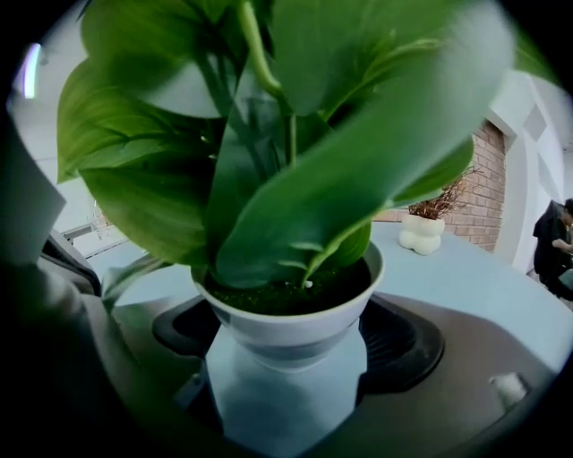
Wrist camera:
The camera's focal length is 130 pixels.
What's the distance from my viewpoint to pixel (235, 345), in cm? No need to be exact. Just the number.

9

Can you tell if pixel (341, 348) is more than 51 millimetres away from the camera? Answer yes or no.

yes

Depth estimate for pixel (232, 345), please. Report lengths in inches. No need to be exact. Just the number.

4

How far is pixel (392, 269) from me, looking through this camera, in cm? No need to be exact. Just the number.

18

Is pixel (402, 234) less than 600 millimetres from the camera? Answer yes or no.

yes

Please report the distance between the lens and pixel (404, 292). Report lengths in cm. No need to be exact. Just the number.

13

